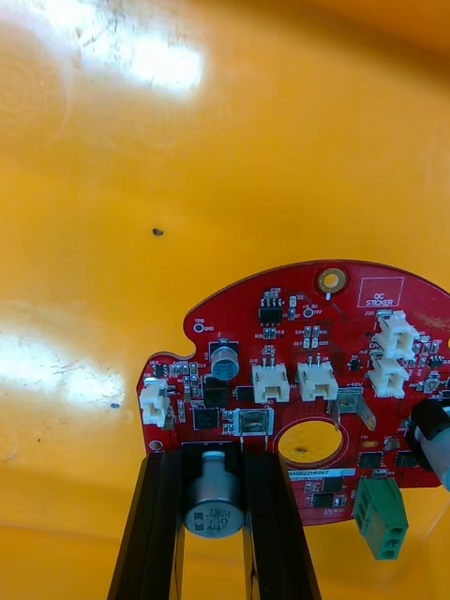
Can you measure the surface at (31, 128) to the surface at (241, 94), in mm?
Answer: 74 millimetres
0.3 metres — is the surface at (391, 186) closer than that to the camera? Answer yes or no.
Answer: Yes
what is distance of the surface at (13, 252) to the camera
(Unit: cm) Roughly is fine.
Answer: 14 centimetres
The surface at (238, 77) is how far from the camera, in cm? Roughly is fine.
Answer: 13 centimetres
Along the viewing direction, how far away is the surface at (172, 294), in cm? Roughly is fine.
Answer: 15 centimetres
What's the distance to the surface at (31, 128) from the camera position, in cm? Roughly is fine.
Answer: 13 centimetres
